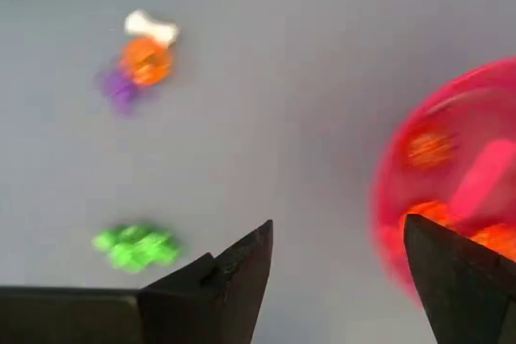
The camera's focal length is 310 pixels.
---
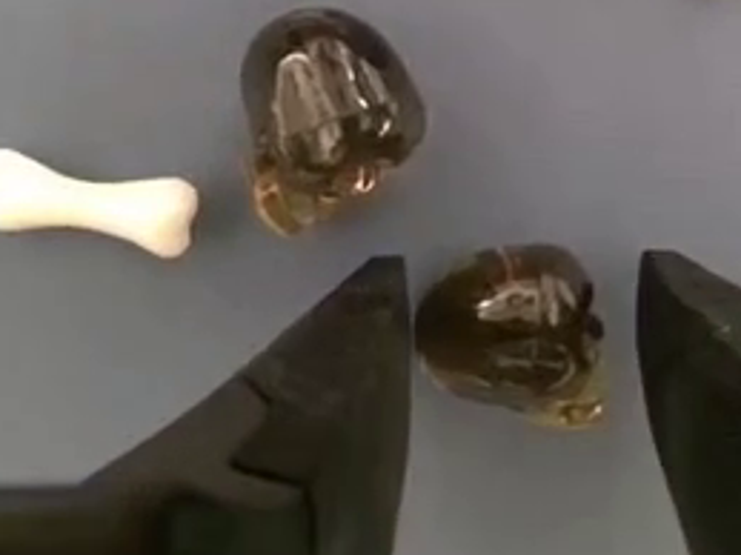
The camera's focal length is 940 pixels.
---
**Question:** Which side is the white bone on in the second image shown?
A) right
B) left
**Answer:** B) left

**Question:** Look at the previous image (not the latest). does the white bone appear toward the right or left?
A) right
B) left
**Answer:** B) left

